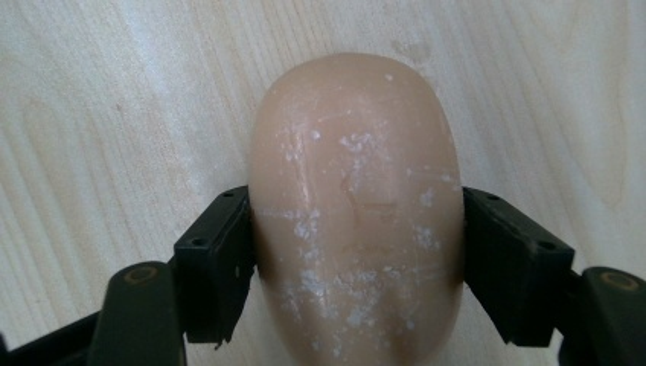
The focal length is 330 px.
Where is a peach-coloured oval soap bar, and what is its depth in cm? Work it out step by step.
Pixel: (355, 189)
Opposite edges: (253, 208), (462, 208)
Size in pixels = 462 - 253 = 209 px
Actual size ≈ 4.8 cm
Depth = focal length × actual size / size in pixels = 330 × 4.8 / 209 = 7.6 cm
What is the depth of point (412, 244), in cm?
7.1
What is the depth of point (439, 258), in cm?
7.4
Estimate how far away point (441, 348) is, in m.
0.079
